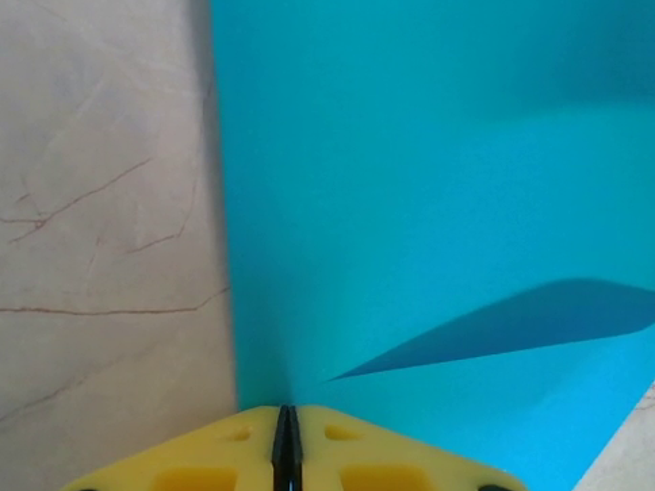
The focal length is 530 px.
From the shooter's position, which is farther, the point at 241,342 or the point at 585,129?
the point at 585,129

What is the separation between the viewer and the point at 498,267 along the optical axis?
108mm

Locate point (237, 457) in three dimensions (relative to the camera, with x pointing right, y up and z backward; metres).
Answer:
(-0.012, -0.028, -0.070)

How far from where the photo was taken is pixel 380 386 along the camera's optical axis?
101 millimetres

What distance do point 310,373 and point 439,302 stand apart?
28 millimetres

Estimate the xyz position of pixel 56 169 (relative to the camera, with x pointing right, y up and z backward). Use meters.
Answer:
(-0.036, 0.010, -0.067)

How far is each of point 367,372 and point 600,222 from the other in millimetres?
62

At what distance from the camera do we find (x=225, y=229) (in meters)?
0.081

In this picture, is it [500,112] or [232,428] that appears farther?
[500,112]

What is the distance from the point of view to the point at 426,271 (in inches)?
3.94

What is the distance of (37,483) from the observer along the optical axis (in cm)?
7.5

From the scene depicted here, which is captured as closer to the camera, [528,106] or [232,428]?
[232,428]

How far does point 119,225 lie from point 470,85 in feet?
0.211

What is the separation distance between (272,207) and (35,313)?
3.7 cm

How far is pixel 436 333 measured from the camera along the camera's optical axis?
0.343 feet

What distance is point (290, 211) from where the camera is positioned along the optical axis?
0.278ft

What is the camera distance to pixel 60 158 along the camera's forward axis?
0.221 feet

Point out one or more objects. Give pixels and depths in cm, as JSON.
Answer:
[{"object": "paper", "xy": [439, 149], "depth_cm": 9.6}]
